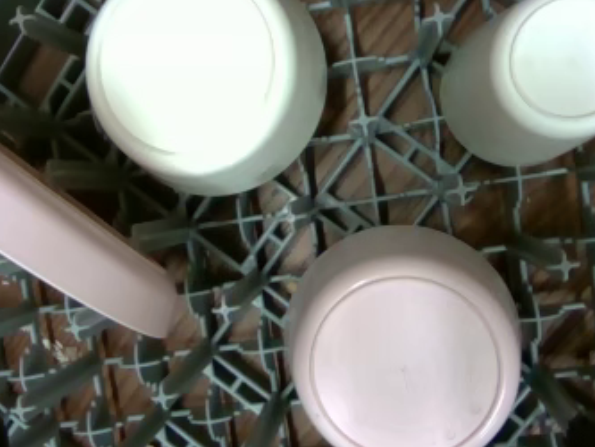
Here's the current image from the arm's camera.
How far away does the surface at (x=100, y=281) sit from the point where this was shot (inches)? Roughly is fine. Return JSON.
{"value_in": 8}
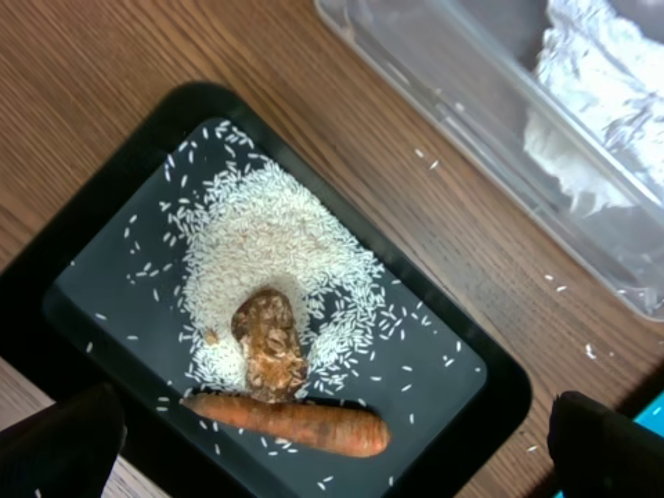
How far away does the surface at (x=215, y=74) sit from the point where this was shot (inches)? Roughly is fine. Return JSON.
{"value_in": 11}
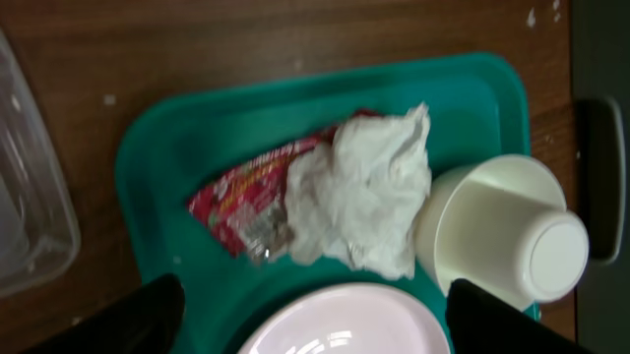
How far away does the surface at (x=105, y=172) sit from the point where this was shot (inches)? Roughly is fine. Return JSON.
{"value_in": 8}
